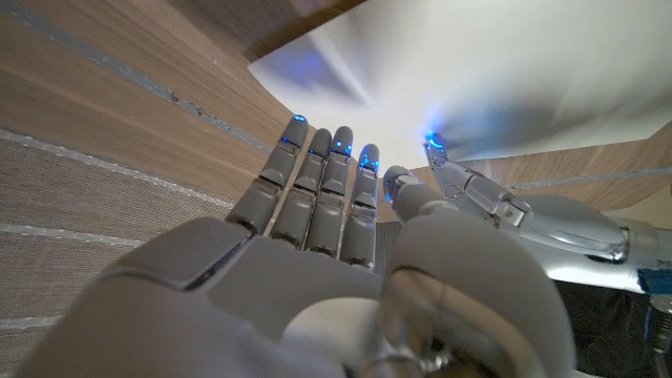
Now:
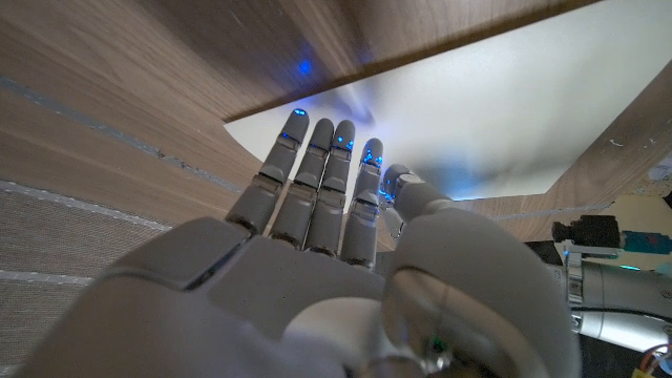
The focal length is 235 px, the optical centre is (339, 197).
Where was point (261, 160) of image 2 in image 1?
[288, 104]
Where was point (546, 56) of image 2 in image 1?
out of view
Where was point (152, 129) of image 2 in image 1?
[162, 62]
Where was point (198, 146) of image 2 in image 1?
[216, 85]
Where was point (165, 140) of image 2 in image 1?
[178, 77]
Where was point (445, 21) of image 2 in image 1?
out of view
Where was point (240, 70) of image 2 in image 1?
out of view
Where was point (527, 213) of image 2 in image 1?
[588, 177]
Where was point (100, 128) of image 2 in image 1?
[104, 62]
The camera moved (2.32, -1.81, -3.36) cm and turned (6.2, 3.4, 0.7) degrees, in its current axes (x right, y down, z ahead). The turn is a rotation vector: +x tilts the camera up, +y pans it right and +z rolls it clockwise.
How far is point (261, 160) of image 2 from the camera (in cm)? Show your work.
Same point in image 1: (288, 104)
Lens distortion: small, but non-square pixels can throw off triangulation
Estimated depth ≈ 25.6 cm
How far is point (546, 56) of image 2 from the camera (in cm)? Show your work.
Same point in image 1: out of view, so can't triangulate
Estimated depth ≈ 14.1 cm
